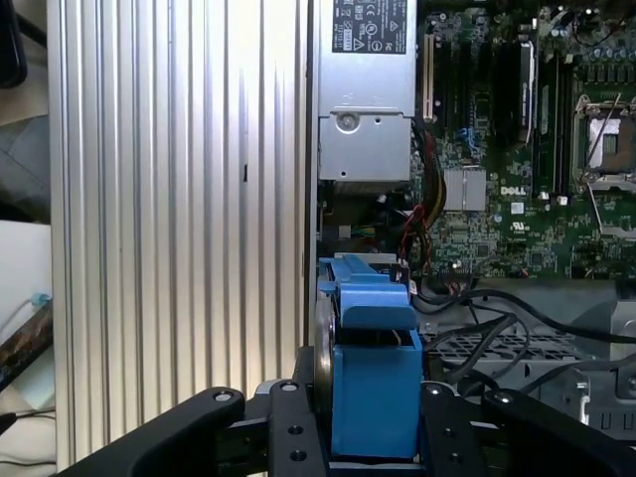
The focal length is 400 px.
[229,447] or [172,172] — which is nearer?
[229,447]

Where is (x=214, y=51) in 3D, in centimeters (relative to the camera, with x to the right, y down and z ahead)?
(-11.4, -21.3, 43.3)

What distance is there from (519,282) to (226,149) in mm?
355

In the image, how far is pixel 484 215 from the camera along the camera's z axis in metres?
0.416

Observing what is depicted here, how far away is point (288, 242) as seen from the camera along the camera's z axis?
0.439m

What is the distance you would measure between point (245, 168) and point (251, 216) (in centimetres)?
5.3

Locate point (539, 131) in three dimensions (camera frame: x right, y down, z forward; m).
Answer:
(0.229, -0.116, 0.403)

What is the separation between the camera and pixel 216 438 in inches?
3.79

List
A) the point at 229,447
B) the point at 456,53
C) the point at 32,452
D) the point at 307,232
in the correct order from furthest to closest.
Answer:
the point at 32,452 → the point at 456,53 → the point at 307,232 → the point at 229,447

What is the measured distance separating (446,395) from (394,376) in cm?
2.0

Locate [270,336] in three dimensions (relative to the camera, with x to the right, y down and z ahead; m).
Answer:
(-0.052, 0.104, 0.441)

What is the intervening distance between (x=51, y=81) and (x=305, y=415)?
19.65 inches

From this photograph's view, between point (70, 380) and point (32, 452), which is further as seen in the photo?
point (32, 452)

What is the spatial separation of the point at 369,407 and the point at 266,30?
0.441m

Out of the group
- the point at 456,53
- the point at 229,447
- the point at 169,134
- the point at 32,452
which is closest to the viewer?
the point at 229,447

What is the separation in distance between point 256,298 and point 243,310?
0.065 ft

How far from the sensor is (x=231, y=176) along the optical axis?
17.22 inches

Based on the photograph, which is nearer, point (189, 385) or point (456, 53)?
point (456, 53)

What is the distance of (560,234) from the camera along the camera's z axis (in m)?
0.417

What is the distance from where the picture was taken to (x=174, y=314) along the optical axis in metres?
0.439

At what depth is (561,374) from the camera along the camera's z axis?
0.311 metres

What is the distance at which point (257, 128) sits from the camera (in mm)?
436

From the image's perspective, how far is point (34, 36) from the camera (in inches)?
21.67
